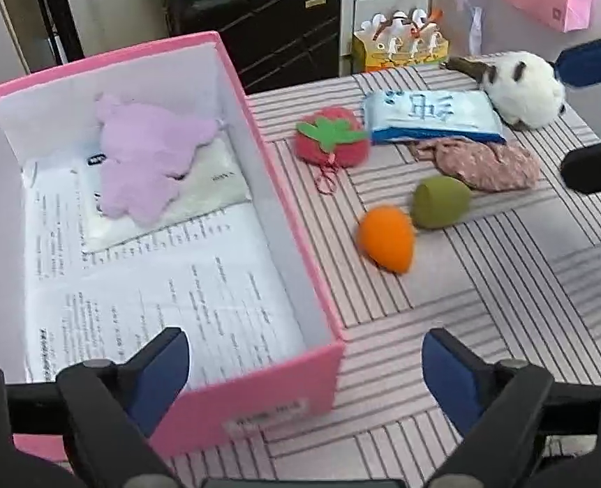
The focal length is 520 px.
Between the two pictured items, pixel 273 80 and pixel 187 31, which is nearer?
pixel 187 31

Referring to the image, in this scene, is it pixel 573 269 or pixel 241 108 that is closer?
pixel 241 108

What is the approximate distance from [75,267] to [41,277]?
0.029 m

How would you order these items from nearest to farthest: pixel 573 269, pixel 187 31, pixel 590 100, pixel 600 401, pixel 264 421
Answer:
pixel 600 401
pixel 264 421
pixel 573 269
pixel 187 31
pixel 590 100

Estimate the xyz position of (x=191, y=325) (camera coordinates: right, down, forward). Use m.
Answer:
(-0.073, 0.056, 0.345)

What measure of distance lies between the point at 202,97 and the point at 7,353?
0.835ft

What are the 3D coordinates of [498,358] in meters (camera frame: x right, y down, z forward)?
(0.135, 0.080, 0.334)

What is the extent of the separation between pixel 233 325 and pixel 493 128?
0.270 meters

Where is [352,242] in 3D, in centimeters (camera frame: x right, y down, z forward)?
(3.9, -0.1, 39.1)

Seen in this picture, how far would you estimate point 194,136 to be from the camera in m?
0.404

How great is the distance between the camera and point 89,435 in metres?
0.073

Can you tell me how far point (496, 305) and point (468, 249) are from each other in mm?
51

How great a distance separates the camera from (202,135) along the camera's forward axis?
0.409 meters

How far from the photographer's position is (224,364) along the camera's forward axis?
0.328 m

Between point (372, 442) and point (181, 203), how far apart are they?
0.725 ft

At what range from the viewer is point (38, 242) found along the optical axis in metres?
0.384

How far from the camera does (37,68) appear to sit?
1177 mm

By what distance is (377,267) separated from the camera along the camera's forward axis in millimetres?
379

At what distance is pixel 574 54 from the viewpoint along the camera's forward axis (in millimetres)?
165

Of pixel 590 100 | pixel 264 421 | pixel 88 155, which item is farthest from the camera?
pixel 590 100

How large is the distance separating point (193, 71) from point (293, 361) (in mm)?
268

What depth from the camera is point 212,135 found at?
414 millimetres

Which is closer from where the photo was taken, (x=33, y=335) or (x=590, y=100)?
(x=33, y=335)
